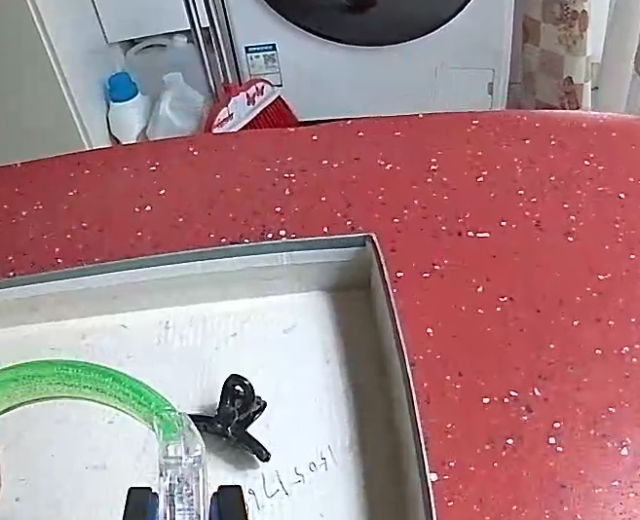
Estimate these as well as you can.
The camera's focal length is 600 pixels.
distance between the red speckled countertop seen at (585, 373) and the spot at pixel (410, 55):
42.4 inches
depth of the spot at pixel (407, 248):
13.0 inches
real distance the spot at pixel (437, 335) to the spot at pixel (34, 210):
11.1 inches
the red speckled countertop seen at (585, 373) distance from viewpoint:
10.6 inches
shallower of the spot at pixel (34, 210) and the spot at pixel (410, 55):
the spot at pixel (34, 210)
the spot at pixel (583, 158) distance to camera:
15.2 inches
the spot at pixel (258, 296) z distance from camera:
12.1 inches
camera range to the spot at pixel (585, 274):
12.4 inches
